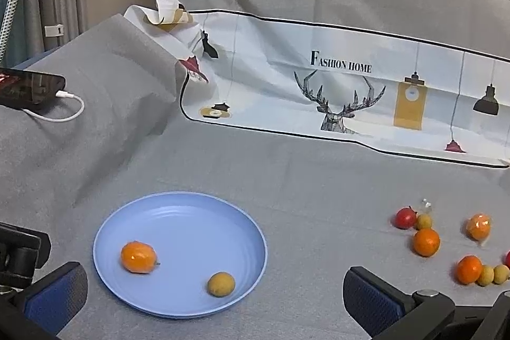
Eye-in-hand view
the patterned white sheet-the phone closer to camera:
The phone
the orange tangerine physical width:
41 millimetres
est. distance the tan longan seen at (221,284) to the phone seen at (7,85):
357 millimetres
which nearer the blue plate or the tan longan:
The tan longan
